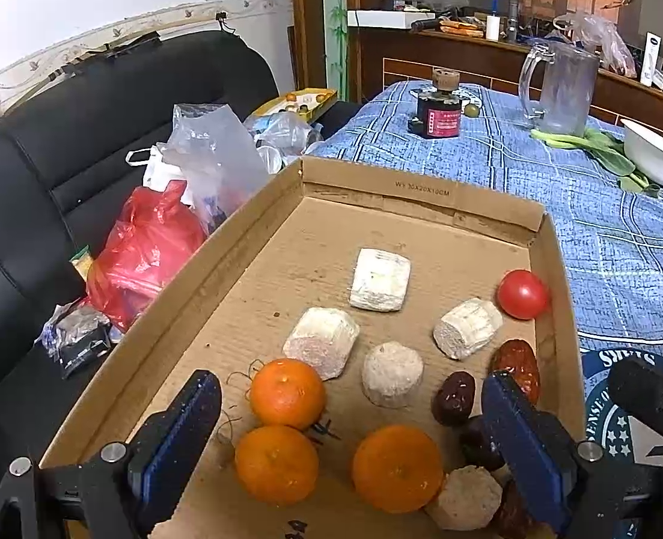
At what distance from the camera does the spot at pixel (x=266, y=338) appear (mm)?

about 199 millimeters

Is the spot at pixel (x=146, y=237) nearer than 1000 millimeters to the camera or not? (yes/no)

yes

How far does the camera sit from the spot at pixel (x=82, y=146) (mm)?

about 727 millimeters

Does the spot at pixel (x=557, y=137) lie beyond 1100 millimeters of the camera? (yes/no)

no

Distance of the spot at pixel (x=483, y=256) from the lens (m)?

about 0.26 meters

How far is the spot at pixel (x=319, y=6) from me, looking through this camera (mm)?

about 1210 millimeters

